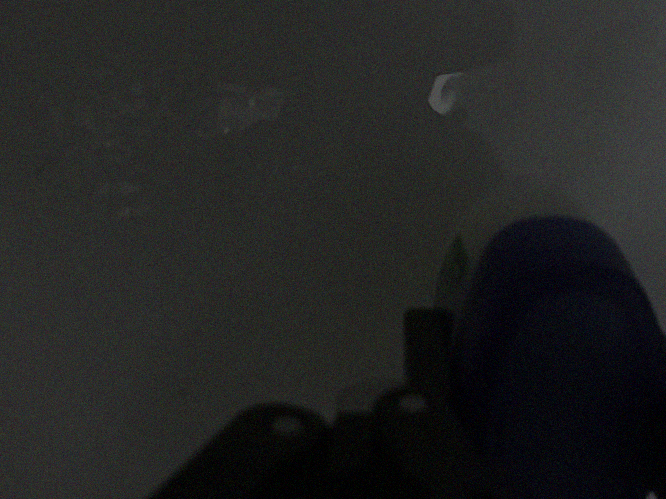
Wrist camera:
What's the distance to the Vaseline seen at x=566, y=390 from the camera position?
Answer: Roughly 13.5 cm.
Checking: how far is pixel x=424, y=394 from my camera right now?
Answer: Roughly 12.6 cm.
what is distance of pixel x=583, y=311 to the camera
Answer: Roughly 13.5 cm.
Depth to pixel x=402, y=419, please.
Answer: Roughly 12.0 cm.
